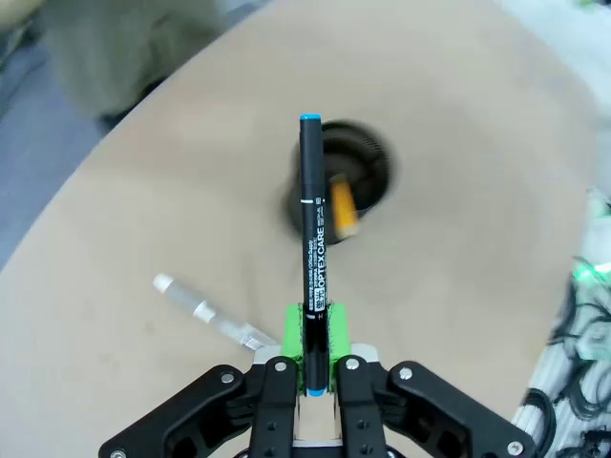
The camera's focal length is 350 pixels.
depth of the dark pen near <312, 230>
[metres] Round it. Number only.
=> 0.14
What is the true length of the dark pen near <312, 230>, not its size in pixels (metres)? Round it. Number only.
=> 0.12
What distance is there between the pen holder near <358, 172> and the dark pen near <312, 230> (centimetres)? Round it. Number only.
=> 16
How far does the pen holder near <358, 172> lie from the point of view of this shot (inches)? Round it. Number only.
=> 11
